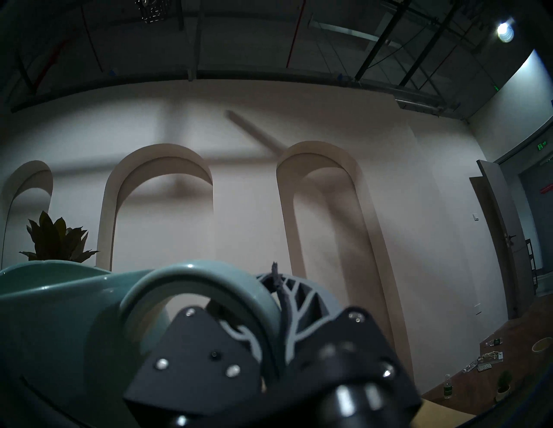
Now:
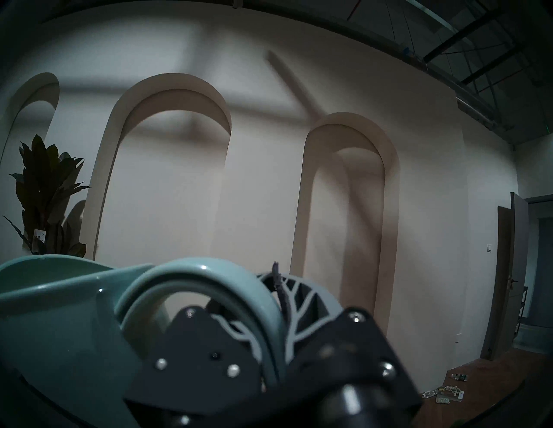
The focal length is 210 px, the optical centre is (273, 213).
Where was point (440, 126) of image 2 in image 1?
[388, 129]
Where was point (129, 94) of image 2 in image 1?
[118, 169]
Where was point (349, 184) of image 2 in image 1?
[325, 199]
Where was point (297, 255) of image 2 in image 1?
[298, 273]
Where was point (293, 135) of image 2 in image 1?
[265, 171]
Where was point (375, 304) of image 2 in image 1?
[384, 296]
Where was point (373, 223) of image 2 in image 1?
[357, 227]
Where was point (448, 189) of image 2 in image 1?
[413, 178]
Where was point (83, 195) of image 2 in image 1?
[93, 260]
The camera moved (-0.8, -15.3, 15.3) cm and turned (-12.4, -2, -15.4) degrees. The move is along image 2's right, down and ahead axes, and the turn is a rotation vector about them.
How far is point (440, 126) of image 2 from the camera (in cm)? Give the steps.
In image 1: (388, 129)
Lens distortion: too large to triangulate
Depth ≈ 176.5 cm
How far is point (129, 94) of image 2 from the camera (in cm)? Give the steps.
In image 1: (118, 169)
Lens distortion: too large to triangulate
Depth ≈ 123.8 cm
